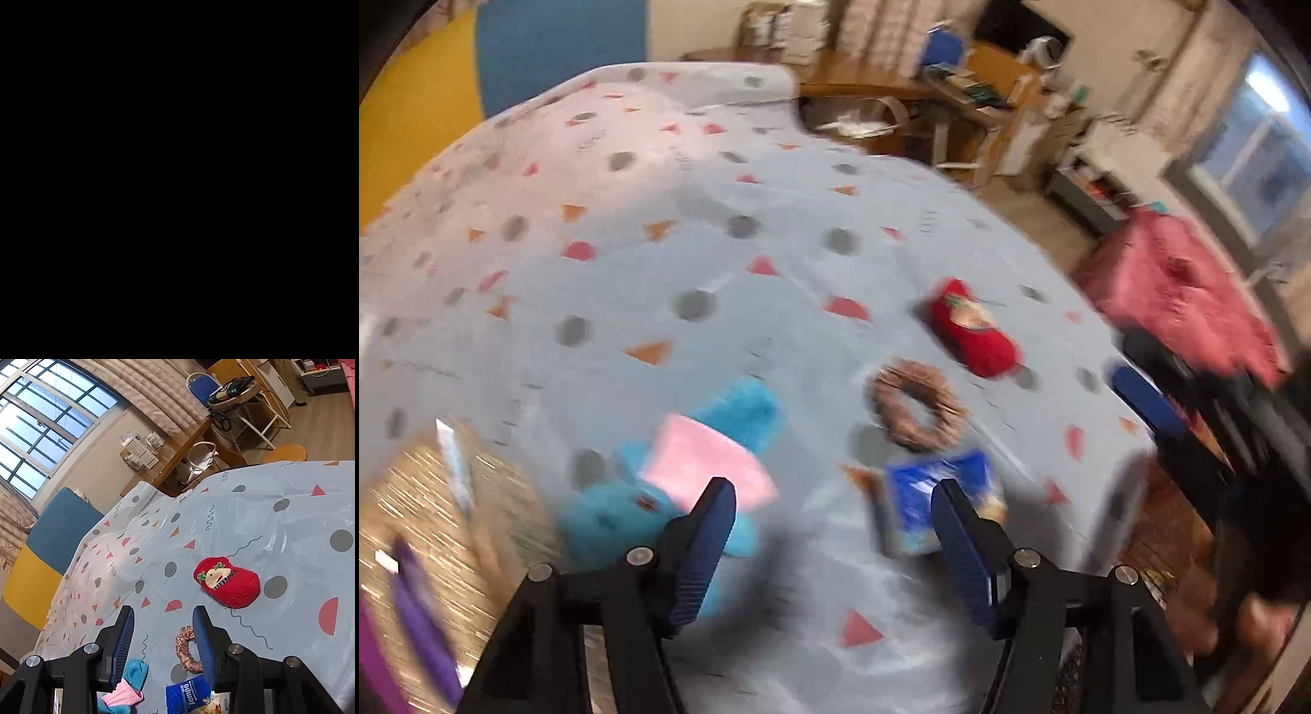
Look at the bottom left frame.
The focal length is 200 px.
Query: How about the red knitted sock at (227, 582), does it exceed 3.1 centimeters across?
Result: yes
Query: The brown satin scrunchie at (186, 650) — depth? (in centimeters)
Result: 24.4 centimeters
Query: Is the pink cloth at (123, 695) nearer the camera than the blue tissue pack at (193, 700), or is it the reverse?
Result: the blue tissue pack
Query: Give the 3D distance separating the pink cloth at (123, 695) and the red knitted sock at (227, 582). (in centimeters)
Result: 23.0 centimeters
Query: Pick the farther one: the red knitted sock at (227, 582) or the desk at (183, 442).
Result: the desk
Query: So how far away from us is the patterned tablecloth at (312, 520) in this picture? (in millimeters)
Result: 205 millimeters
